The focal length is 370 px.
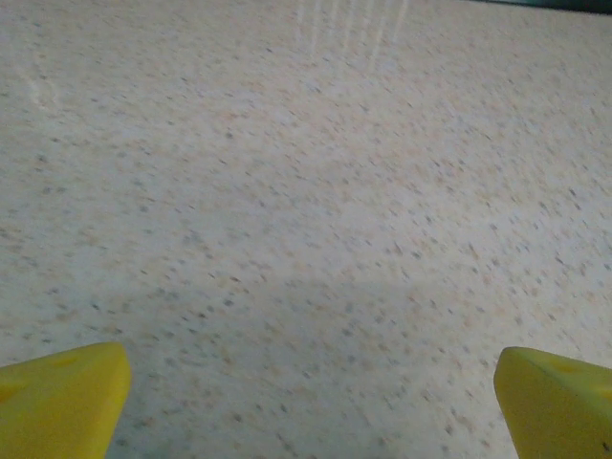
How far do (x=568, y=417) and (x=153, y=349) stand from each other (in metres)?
0.136

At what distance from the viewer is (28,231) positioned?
174mm

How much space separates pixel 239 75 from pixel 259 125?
0.191 feet

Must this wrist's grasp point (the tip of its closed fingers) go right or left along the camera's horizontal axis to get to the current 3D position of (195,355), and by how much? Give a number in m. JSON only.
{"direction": "left", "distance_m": 0.045}

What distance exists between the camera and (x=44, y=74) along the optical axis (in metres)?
0.246

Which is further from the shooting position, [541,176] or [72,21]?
[72,21]

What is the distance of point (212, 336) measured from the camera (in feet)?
0.501

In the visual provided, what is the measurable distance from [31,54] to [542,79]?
38.7 centimetres

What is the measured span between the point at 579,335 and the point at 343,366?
0.363ft

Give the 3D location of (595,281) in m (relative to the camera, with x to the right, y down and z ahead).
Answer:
(0.146, 0.026, 0.185)

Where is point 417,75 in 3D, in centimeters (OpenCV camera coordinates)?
(8.6, -11.9, 28.6)

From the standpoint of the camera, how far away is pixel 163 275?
167 mm

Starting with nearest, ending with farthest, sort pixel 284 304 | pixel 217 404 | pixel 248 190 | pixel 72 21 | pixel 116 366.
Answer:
pixel 116 366, pixel 217 404, pixel 284 304, pixel 248 190, pixel 72 21

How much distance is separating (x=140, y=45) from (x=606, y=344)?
0.340m

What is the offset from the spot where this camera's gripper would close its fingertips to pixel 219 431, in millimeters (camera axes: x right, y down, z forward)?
(-32, 38, 39)

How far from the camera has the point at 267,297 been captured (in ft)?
0.541

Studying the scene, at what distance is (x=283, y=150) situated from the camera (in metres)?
0.222

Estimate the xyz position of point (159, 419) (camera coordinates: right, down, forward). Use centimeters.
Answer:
(-5.3, 6.9, 13.3)

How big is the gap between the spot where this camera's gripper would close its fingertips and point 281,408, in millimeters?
57

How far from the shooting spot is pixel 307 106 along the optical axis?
24.9 cm

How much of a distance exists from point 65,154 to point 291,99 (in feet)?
0.461

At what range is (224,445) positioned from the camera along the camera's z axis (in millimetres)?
130

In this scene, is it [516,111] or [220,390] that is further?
[516,111]

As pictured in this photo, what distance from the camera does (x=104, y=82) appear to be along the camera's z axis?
9.69 inches

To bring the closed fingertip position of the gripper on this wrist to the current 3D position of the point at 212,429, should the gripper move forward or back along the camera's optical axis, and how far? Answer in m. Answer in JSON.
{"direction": "forward", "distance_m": 0.040}

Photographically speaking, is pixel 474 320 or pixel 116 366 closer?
pixel 116 366

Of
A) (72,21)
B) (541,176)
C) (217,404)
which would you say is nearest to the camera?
(217,404)
